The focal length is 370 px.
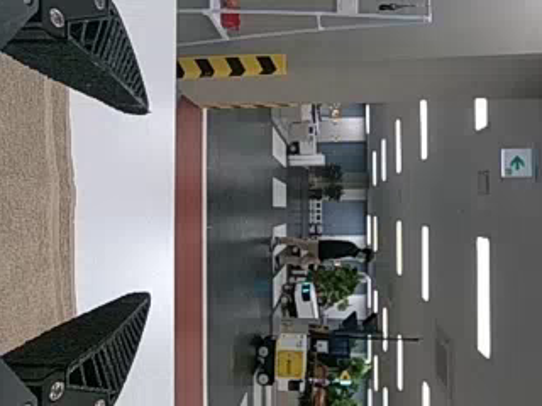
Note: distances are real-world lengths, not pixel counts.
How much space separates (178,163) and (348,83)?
135.9 cm

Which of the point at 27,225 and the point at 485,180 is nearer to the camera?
the point at 27,225

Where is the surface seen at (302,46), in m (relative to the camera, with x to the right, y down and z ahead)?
(0.184, -0.910, 2.118)

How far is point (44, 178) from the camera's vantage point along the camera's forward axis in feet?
1.098

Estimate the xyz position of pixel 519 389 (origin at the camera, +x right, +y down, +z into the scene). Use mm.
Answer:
(2183, 1650, 3084)

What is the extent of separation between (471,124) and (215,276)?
334.2 cm

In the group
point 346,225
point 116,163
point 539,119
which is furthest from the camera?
point 346,225

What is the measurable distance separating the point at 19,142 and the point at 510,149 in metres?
3.252

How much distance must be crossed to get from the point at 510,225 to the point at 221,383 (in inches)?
124.18

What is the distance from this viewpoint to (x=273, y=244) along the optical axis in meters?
6.751

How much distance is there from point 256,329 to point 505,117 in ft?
13.316

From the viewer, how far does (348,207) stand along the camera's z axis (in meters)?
9.641

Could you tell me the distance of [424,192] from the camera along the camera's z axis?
20.784 feet

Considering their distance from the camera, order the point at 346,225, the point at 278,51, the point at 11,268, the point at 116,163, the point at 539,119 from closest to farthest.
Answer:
the point at 11,268, the point at 116,163, the point at 278,51, the point at 539,119, the point at 346,225

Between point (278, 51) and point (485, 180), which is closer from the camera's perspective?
point (278, 51)

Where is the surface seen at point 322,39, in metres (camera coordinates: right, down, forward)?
(0.299, -0.942, 2.093)

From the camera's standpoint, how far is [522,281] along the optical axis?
3033 millimetres

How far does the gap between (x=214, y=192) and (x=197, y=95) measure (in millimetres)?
1113

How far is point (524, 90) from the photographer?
8.006 ft

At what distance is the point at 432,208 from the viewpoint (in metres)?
5.848

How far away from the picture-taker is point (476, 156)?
4.029 m

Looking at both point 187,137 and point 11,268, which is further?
point 187,137

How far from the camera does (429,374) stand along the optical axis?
19.723 ft
